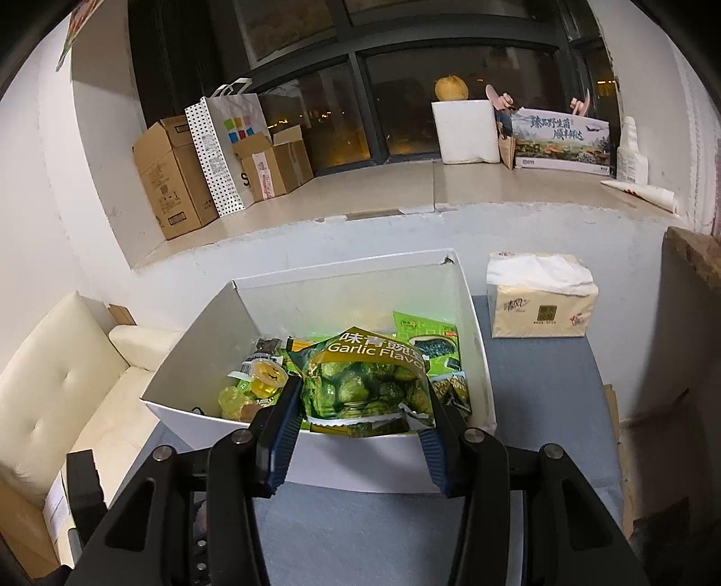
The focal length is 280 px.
Prompt: Which is nearest the camera out of point (314, 222) and the white box at (343, 460)?
(A) the white box at (343, 460) (B) point (314, 222)
Response: (A) the white box at (343, 460)

Prompt: Camera-to-green garlic-flavour pea bag at (365, 383) range?
(A) 17 cm (B) 5 cm (C) 9 cm
Response: (C) 9 cm

Prompt: The paper bag at (225, 144) and the tissue box at (541, 302): distance?
(A) 86 cm (B) 157 cm
Response: (A) 86 cm

Prompt: Which is closer: point (226, 306), the tissue box at (541, 302)?
(A) point (226, 306) (B) the tissue box at (541, 302)
Response: (B) the tissue box at (541, 302)

Prompt: If you stretched a string from the white box at (343, 460) straight to the green garlic-flavour pea bag at (365, 383), how long would it be?
(A) 7 cm (B) 9 cm
Response: (B) 9 cm

Prompt: Which is farther out, the paper bag at (225, 144) or point (512, 156)?
(A) point (512, 156) (B) the paper bag at (225, 144)
Response: (B) the paper bag at (225, 144)

Prompt: Point (564, 326) is how far from the camera?
(A) 27 cm (B) 60 cm (C) 40 cm (D) 18 cm
Response: (A) 27 cm

